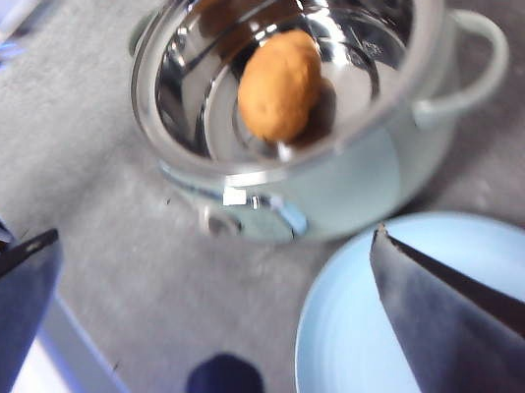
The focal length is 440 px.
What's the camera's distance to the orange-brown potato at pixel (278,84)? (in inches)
It's 13.5 inches away.

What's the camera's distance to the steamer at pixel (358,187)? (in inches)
It's 11.5 inches away.

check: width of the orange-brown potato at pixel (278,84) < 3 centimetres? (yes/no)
No

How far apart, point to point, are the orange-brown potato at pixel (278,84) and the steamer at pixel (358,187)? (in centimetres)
The distance is about 10.3 centimetres.

